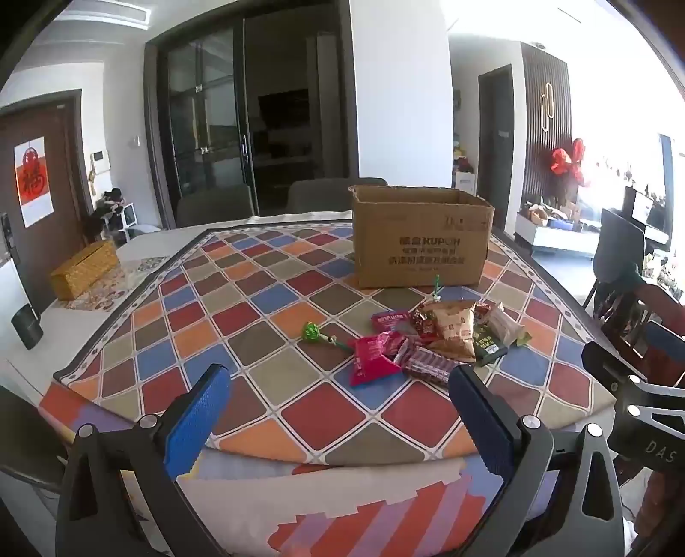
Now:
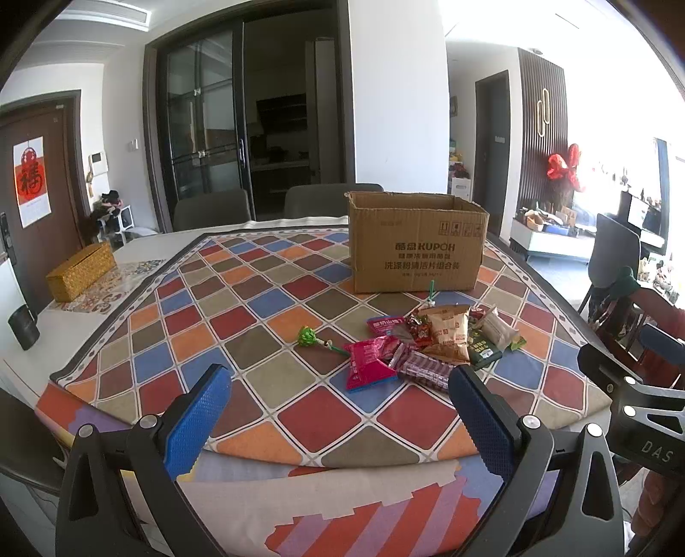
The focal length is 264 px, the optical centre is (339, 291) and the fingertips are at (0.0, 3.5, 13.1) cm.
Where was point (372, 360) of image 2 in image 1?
[376, 356]
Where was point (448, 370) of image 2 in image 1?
[453, 367]
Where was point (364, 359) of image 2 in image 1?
[368, 355]
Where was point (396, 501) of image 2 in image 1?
[400, 500]
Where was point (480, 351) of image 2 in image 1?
[486, 347]
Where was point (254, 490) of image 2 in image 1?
[257, 488]
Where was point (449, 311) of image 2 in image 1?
[455, 306]
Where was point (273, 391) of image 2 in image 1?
[277, 388]
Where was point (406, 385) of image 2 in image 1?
[411, 382]
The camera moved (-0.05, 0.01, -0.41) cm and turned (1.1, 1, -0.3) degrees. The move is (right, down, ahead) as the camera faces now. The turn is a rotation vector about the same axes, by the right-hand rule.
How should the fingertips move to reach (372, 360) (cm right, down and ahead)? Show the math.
Same point in image 1: (376, 356)
Lens distortion: small
Without the rotation = (376, 356) rotated by (-1.1, -1, 0.3) degrees = (371, 361)
Parallax in x = 371 - 372 = -1 px, too small to triangulate
Estimated depth ≈ 28.0 cm
Right of the camera ≈ 3.6 cm
Down from the camera ≈ 7.5 cm
From the fingertips = (right, down, depth) - fingertips = (3.6, 7.5, 28.0) - (0.0, 3.5, 13.1) = (3.6, 4.0, 14.9) cm
Is that point where the fingertips would close? no
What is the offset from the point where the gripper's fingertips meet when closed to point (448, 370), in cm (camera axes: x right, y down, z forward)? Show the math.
Same point in image 1: (453, 367)
Lens distortion: too large to triangulate
Estimated depth ≈ 28.2 cm
Right of the camera ≈ 12.9 cm
Down from the camera ≈ 9.3 cm
From the fingertips = (right, down, depth) - fingertips = (12.9, 9.3, 28.2) - (0.0, 3.5, 13.1) = (12.9, 5.8, 15.1) cm
Is that point where the fingertips would close? no
